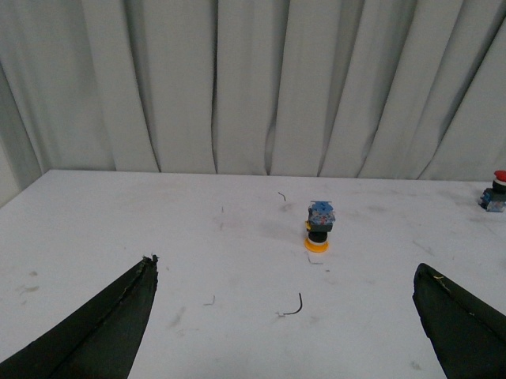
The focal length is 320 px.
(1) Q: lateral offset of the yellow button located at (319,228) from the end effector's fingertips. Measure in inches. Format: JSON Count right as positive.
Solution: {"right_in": 3.5}
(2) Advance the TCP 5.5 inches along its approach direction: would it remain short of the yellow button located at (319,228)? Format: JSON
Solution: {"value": true}
